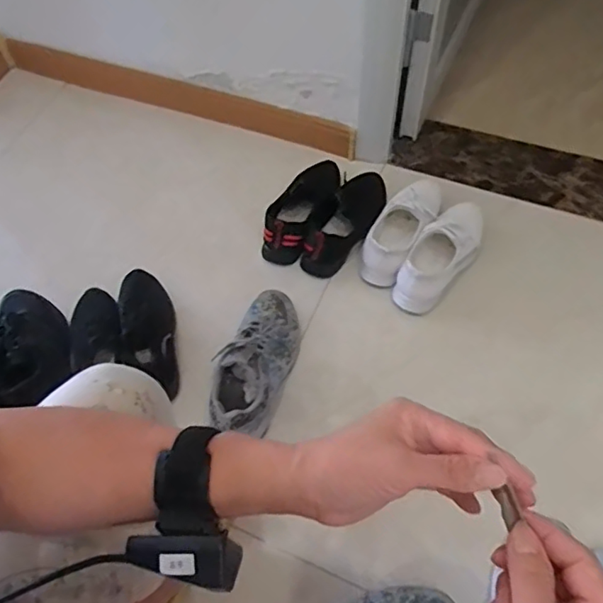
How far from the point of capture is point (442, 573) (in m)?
0.760

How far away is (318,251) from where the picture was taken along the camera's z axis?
100.6cm

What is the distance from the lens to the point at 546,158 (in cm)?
119.9

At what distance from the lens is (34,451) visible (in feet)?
1.123

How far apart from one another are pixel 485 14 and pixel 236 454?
1414mm

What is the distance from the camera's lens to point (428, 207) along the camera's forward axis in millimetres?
1037

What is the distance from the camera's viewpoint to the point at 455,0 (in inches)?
51.59

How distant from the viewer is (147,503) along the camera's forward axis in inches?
14.00

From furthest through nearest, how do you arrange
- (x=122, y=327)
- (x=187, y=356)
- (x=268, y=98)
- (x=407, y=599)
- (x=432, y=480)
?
1. (x=268, y=98)
2. (x=187, y=356)
3. (x=122, y=327)
4. (x=407, y=599)
5. (x=432, y=480)

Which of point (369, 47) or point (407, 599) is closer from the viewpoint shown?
point (407, 599)

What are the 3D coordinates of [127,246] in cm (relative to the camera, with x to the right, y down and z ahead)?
(-34.6, -10.8, 110.0)

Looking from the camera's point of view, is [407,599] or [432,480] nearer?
[432,480]

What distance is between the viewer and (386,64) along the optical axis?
40.21 inches

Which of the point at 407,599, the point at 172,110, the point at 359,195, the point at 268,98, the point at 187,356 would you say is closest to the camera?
the point at 407,599

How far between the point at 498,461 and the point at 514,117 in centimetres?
122.5

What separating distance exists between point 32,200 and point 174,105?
404mm

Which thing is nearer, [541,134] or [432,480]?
[432,480]

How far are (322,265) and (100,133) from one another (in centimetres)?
63.9

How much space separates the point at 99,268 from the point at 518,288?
0.788 meters

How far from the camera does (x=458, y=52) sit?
138.2 cm

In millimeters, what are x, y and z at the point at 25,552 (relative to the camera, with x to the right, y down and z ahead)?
(-202, 184, 396)

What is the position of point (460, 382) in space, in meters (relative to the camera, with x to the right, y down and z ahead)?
(0.259, 0.132, 0.922)

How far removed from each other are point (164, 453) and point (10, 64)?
139.5cm
